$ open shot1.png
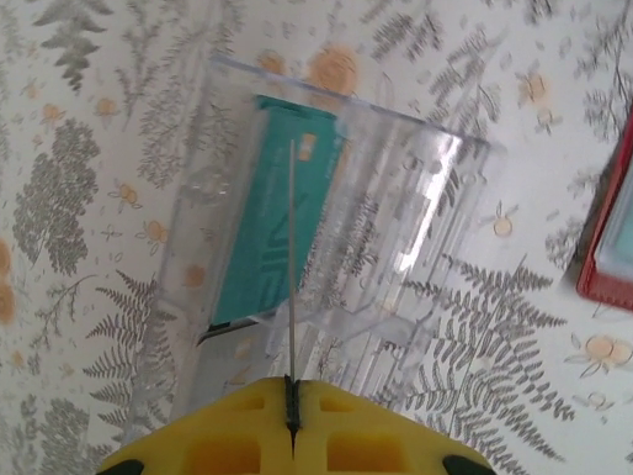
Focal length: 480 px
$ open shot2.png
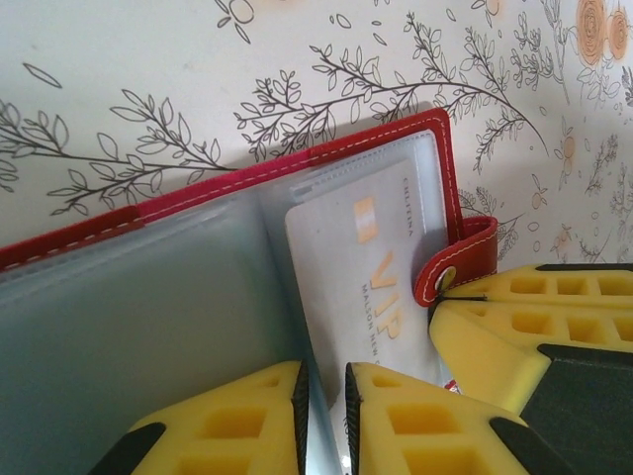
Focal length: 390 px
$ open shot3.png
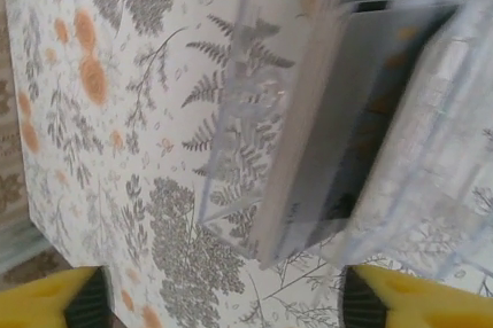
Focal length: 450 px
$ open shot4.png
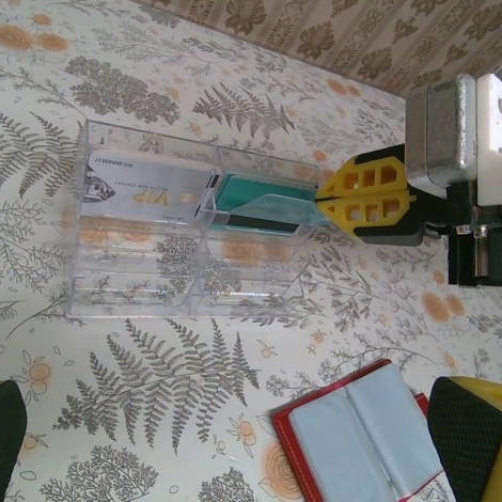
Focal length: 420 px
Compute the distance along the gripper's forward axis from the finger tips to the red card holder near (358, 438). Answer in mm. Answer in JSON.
{"answer_mm": 168}
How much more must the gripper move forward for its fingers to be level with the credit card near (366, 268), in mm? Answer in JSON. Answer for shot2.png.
{"answer_mm": 20}
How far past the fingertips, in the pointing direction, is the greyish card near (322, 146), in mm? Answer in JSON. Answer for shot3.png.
{"answer_mm": 40}
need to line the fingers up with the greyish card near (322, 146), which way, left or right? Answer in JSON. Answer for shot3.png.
{"answer": "right"}
